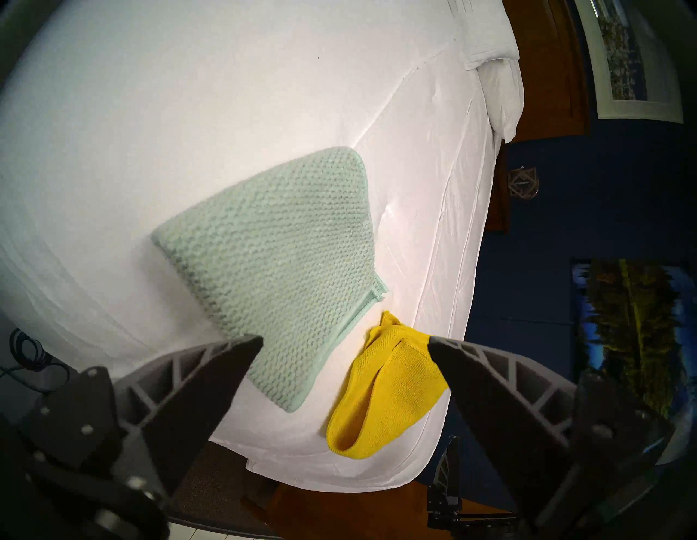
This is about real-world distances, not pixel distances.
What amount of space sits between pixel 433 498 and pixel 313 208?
34.5 centimetres

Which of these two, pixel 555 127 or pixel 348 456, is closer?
pixel 348 456

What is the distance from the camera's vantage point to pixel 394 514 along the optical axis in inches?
29.63

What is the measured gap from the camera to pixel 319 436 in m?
0.243

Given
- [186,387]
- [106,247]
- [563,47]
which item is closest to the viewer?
[186,387]

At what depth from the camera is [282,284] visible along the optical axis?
166 millimetres

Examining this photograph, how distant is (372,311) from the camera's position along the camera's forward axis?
10.85 inches

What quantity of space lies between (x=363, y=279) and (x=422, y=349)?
0.366ft

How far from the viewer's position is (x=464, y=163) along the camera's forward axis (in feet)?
2.322

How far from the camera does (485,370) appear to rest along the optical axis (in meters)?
0.076

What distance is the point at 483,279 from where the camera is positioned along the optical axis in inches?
67.20

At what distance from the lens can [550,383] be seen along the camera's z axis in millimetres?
64

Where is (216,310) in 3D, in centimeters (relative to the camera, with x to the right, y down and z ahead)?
(-6.8, 2.2, 13.4)

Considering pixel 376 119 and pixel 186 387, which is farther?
pixel 376 119

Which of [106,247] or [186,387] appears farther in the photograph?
[106,247]

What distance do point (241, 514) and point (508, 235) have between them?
7.696 ft

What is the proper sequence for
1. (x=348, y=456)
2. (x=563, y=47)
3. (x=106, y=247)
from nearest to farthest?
(x=106, y=247) → (x=348, y=456) → (x=563, y=47)

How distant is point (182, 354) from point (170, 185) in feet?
0.261

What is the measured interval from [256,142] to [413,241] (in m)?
0.292

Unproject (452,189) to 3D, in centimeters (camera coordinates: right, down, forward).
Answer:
(25.0, -18.6, 60.7)

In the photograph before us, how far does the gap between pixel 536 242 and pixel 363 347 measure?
1.951 meters

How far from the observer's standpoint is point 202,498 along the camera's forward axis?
888 millimetres

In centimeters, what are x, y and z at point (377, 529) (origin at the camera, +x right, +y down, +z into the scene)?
(10.4, 87.2, 73.5)
